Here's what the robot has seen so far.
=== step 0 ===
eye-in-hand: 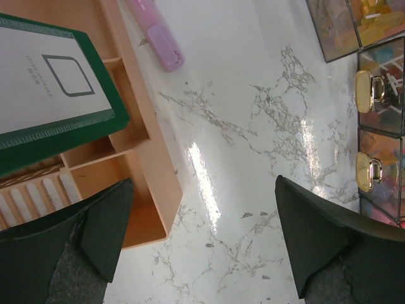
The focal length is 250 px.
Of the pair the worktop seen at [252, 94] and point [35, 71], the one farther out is the worktop seen at [252, 94].
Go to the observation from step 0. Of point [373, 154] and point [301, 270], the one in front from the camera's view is point [301, 270].
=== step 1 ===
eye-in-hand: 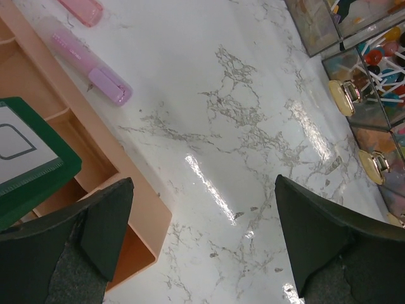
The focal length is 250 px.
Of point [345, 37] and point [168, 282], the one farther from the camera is point [168, 282].
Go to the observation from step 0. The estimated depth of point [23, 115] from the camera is 10.8 cm.
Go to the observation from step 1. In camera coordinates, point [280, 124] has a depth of 28.1 cm.
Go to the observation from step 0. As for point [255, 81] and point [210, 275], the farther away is point [210, 275].
